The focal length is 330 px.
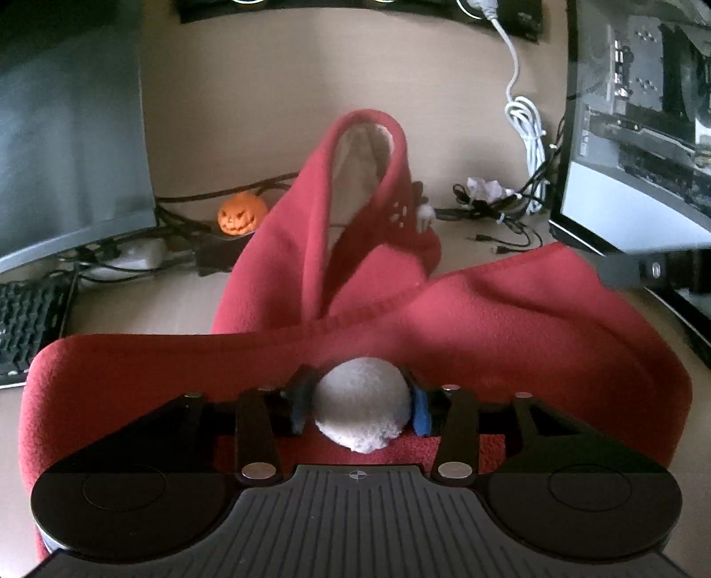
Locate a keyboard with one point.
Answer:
(27, 325)

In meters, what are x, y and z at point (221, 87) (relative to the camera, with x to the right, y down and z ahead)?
(-0.160, -0.248, 0.316)

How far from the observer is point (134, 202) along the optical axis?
10.03 inches

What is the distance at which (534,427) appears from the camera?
0.074m

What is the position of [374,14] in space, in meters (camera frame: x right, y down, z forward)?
(0.024, -0.345, 0.297)

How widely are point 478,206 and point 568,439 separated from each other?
417 millimetres

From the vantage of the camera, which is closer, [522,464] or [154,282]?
[522,464]

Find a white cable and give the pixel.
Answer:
[516,76]

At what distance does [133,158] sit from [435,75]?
0.370 metres

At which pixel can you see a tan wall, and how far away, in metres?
(276,89), 0.334 metres

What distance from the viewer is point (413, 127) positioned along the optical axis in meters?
0.398

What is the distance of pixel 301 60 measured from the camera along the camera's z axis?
320 millimetres

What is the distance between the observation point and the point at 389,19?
304mm

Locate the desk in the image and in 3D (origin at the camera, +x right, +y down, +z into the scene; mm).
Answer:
(133, 307), at (-247, 13, 310)

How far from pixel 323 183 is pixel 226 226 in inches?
6.60

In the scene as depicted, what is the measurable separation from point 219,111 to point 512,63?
410 mm

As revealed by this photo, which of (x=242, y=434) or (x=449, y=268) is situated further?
(x=449, y=268)

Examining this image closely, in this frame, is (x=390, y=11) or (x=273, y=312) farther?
(x=390, y=11)

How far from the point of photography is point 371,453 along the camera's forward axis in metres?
0.120

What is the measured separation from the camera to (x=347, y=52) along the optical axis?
324mm

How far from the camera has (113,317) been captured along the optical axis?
29.6cm

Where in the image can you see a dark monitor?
(67,142)

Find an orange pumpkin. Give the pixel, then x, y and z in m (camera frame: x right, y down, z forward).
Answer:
(241,214), at (-0.133, -0.094, 0.363)
